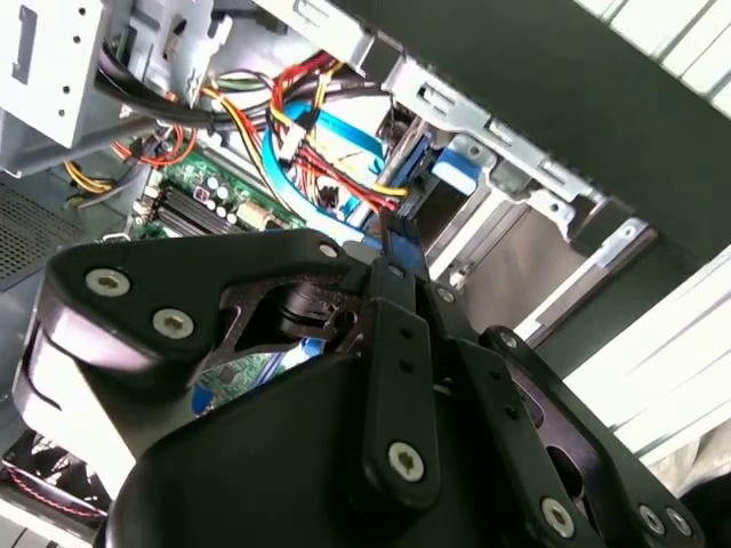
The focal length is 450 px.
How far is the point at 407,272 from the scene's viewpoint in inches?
5.35

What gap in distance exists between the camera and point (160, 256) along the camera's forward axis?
0.08m

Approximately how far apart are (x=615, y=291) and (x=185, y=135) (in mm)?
294

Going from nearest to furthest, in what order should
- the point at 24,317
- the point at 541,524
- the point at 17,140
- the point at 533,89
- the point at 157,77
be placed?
the point at 541,524
the point at 533,89
the point at 17,140
the point at 157,77
the point at 24,317

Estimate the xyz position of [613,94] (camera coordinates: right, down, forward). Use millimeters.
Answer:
(72, -51, 129)

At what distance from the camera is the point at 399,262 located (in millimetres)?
140

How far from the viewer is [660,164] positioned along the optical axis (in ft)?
0.45

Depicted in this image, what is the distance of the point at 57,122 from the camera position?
0.580 feet

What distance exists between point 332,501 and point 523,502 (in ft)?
0.09

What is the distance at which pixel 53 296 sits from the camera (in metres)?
0.07

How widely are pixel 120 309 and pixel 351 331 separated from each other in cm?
5.5

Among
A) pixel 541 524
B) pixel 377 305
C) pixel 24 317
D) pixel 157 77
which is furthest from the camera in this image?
pixel 24 317

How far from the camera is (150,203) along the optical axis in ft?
1.10

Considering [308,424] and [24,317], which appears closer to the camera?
[308,424]

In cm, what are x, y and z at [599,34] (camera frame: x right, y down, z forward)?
(6.5, -6.5, 12.3)

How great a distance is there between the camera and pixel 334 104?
12.26 inches

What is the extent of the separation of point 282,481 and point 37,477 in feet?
1.20

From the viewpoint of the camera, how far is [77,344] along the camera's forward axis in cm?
6.8

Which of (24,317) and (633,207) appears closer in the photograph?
(633,207)

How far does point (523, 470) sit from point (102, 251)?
0.261 ft

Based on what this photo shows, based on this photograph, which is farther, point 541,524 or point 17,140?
point 17,140

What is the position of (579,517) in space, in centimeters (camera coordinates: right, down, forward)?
(3.3, 3.8, 6.8)

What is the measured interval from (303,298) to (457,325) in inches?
1.60
